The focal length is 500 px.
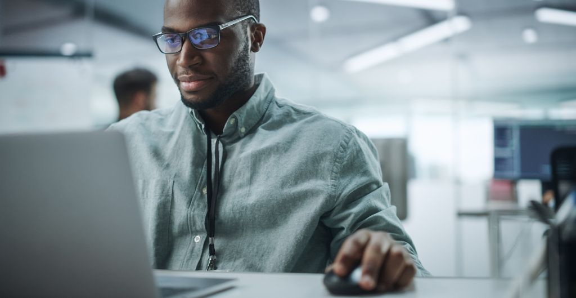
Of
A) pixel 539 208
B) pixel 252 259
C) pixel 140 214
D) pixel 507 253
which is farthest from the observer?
pixel 252 259

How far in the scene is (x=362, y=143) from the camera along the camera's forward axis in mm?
1322

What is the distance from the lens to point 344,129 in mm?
1283

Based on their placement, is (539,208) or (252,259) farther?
(252,259)

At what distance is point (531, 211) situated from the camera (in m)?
0.67

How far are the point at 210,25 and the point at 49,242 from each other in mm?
948

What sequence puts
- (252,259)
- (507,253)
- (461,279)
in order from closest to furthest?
(461,279) < (507,253) < (252,259)

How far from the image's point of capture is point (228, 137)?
51.1 inches

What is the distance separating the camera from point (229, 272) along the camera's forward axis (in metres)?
0.84

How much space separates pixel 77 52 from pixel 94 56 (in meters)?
0.17

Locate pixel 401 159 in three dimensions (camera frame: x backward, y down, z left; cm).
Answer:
(-229, 5, -52)

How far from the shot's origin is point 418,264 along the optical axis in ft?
3.30

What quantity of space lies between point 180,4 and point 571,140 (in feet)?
9.03

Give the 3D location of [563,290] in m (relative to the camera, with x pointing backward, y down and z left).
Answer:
(-0.53, 0.15, -0.29)

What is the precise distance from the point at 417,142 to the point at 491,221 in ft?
2.58

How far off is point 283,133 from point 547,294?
0.81m

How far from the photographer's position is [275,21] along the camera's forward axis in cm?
371

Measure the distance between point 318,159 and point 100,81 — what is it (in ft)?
10.4

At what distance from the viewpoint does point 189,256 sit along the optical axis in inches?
46.8

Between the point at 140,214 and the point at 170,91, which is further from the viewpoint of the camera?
the point at 170,91

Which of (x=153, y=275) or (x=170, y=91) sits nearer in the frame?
(x=153, y=275)

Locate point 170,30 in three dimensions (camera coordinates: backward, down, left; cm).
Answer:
(-136, -32, 32)

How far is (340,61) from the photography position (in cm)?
374
